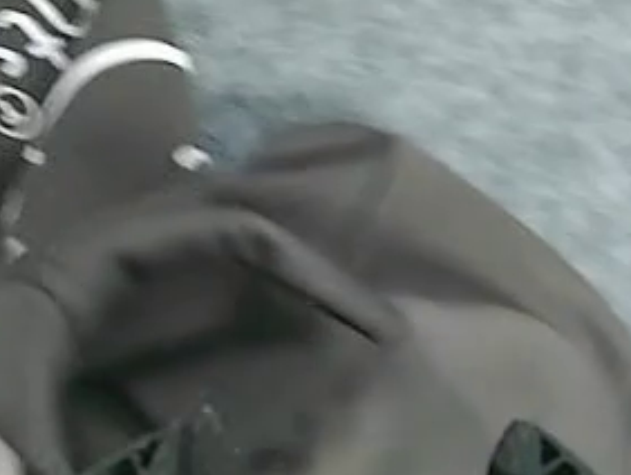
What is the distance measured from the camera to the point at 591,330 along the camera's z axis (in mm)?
197

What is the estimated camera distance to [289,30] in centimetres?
24.4

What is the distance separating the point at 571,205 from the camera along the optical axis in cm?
23.8

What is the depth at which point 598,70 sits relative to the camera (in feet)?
0.809

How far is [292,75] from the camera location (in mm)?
242

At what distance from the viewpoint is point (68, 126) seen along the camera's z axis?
0.677 feet

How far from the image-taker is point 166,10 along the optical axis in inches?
8.70

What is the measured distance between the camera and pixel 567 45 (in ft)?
0.812

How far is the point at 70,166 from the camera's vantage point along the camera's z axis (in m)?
0.205
